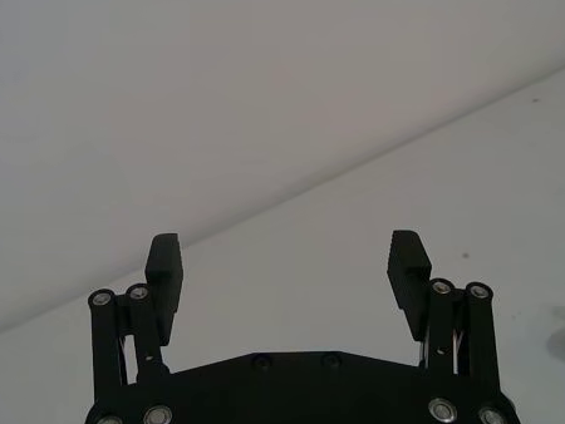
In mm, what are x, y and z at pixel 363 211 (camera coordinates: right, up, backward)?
(59, 1, -364)

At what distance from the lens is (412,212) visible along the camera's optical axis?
13.99 inches

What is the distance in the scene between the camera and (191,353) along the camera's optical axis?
0.889 feet

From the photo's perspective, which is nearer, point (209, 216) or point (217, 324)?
point (217, 324)

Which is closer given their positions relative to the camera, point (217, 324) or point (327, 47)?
point (217, 324)

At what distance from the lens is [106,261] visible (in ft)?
1.260

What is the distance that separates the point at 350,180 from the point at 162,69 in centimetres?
17.1

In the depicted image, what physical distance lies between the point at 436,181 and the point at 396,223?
0.066 metres

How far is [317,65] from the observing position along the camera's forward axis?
0.417m

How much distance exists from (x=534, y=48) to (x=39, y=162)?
1.680ft

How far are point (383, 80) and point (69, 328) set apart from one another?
0.337 metres

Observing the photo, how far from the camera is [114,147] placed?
0.354 meters

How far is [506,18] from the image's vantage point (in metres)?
0.502

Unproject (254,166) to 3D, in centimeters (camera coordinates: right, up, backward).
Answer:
(-2.5, 4.0, -42.6)

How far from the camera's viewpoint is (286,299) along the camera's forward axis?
0.298 meters

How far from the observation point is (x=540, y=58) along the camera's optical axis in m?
0.552

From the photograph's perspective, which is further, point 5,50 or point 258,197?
point 258,197

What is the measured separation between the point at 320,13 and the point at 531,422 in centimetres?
31.9

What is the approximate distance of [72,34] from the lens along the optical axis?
1.008ft

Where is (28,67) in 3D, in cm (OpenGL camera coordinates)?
(-16.0, 9.1, -30.1)

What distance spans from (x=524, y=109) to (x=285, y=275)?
1.046ft
